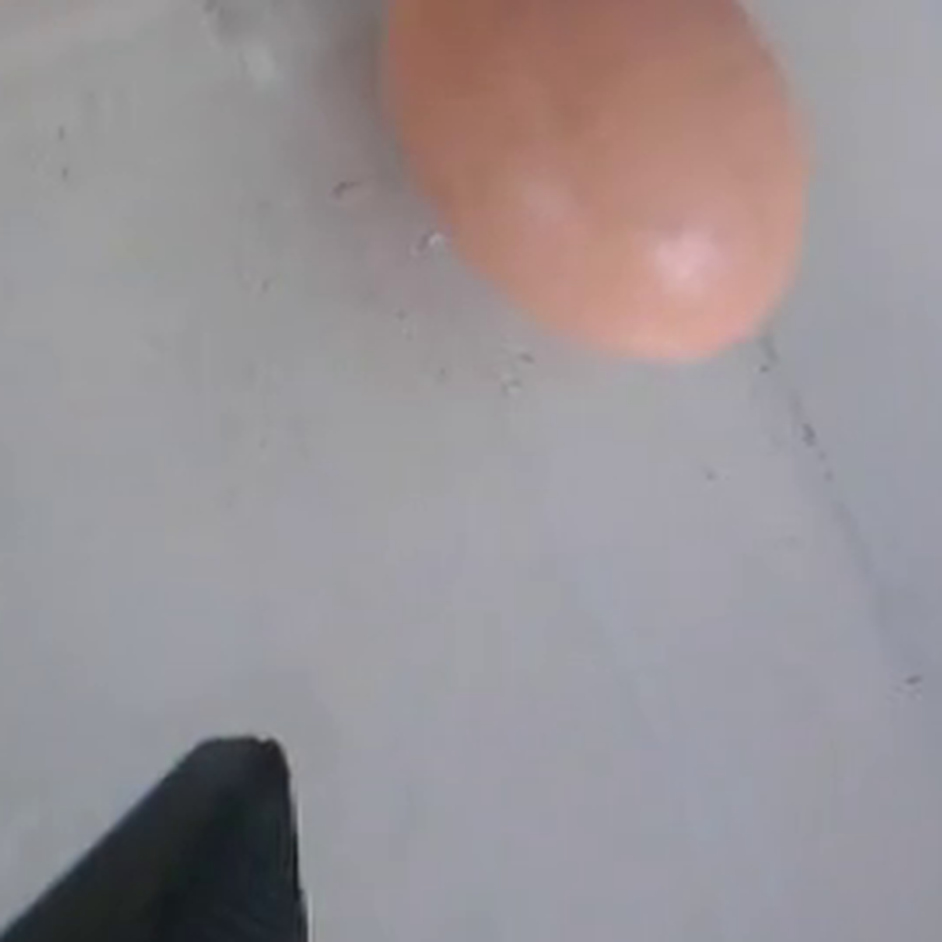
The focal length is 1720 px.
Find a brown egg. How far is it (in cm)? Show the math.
Pixel: (593, 117)
Opposite edges: (438, 210), (757, 33)
Size in the image = sqrt((757 - 438)**2 + (210 - 33)**2) = 365 px
True size ~ 3.9 cm
Depth = focal length * true size / size in the image = 1720 * 3.9 / 365 = 18.4 cm
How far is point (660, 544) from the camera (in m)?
0.223
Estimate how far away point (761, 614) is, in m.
0.229
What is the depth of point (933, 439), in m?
0.245
